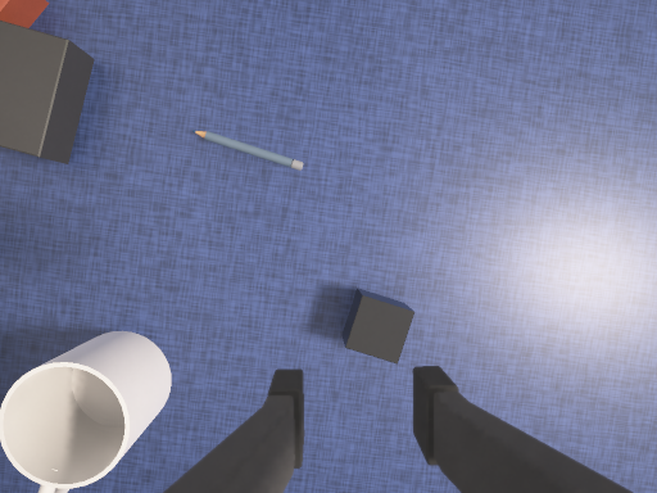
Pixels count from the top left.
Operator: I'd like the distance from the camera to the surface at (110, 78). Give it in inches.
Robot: 14.4 inches
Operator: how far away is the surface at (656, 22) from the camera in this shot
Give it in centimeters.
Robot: 38.0 centimeters
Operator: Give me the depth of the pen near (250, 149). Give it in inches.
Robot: 14.4 inches
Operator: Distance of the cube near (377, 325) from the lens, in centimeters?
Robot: 34.1 centimeters
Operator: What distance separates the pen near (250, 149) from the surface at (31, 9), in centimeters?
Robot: 19.8 centimeters
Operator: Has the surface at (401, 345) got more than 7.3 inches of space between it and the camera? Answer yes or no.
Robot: yes
